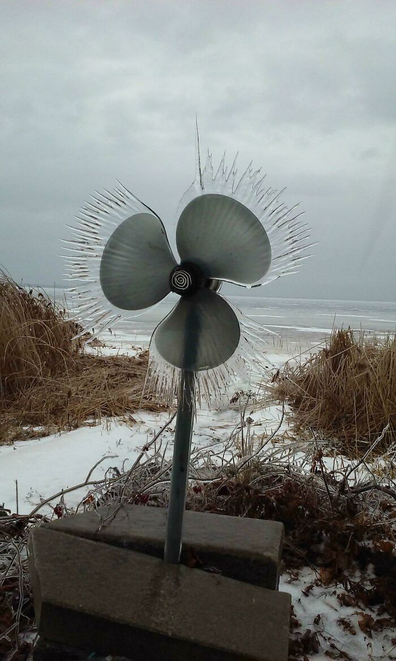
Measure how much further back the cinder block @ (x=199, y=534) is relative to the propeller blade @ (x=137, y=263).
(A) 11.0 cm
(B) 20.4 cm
B

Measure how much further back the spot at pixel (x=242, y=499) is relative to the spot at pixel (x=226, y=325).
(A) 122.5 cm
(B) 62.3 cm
B

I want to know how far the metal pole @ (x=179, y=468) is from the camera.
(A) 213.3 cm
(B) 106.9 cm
B

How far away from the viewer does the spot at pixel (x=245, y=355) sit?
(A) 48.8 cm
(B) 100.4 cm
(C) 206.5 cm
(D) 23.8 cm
B

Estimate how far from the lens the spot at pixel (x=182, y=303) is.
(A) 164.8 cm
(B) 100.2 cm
B

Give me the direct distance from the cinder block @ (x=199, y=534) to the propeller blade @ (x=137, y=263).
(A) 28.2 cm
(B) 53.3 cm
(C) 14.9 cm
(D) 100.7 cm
B

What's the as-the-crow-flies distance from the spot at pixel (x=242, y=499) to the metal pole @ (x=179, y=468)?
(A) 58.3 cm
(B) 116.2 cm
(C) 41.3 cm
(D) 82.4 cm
A

